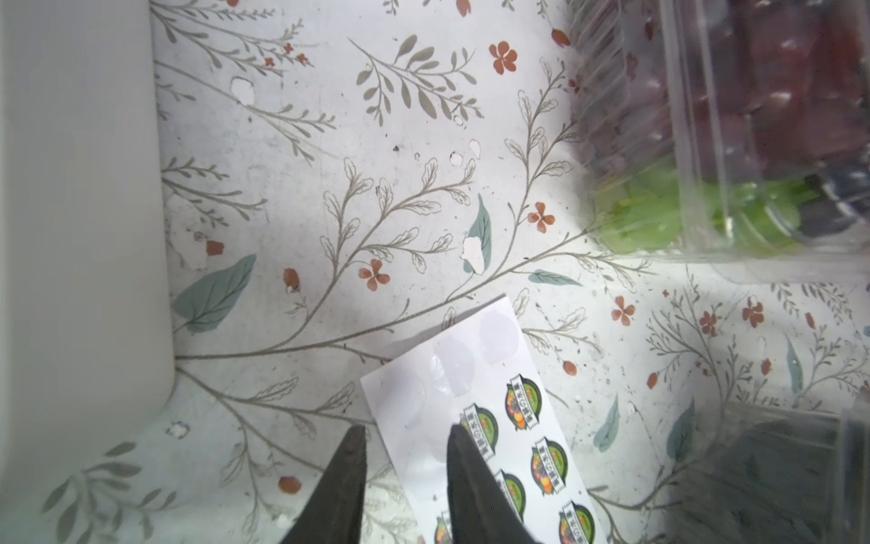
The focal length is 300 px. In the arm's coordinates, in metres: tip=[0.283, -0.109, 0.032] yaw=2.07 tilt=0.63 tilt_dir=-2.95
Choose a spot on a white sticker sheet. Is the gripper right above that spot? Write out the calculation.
White sticker sheet: at (470, 377)
Going straight down, the gripper lands at: (399, 412)
Gap right in the image ≈ 0.030 m
Gap up in the image ≈ 0.011 m
Image right, in the arm's axes = (cos(yaw), sin(yaw)) = (cos(2.07), sin(2.07)) = (-0.479, 0.878)
Image up, in the arm's axes = (-sin(yaw), cos(yaw)) = (-0.878, -0.479)
Move = gap right * image right + gap up * image up = 0.030 * (-0.479, 0.878) + 0.011 * (-0.878, -0.479) = (-0.024, 0.021) m
Target = tip + move = (0.283, -0.109) + (-0.024, 0.021) = (0.259, -0.088) m
Distance to move = sqrt((-0.024)^2 + 0.021^2) = 0.032 m
Lined up (within 0.02 m)? 0.032 >= 0.02, so no
